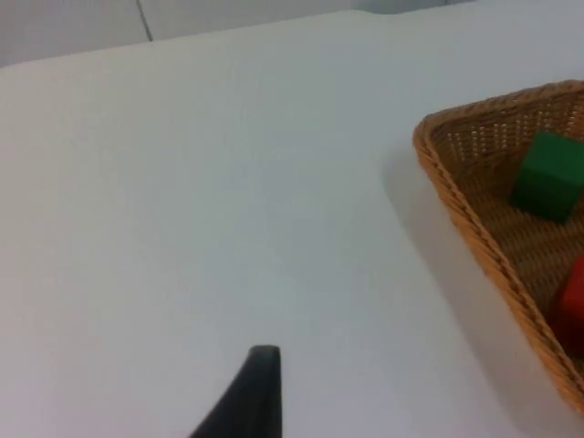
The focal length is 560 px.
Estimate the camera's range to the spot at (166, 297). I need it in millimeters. 473
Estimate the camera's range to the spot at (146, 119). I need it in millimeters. 628
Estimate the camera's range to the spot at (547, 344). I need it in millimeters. 358
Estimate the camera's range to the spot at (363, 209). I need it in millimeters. 521
